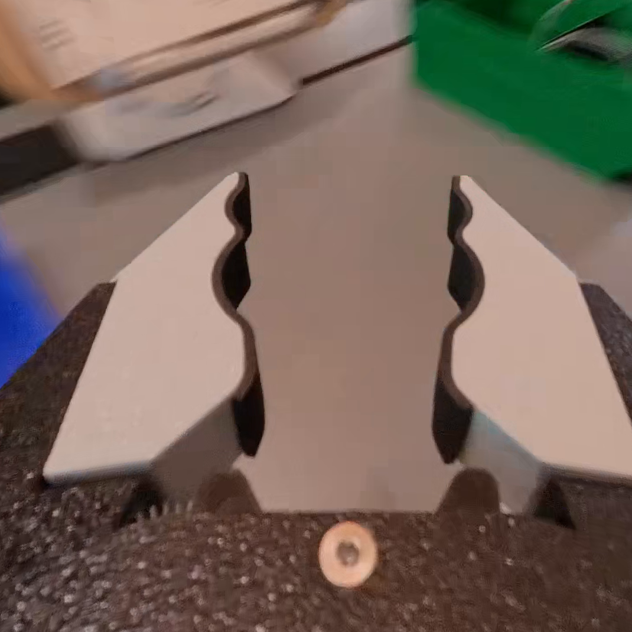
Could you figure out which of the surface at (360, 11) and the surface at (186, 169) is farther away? the surface at (360, 11)
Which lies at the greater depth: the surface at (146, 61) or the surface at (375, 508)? the surface at (146, 61)
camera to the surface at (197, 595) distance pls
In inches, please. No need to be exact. roughly 2 inches
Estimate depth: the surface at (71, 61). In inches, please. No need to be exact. roughly 14 inches
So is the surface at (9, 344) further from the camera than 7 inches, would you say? yes
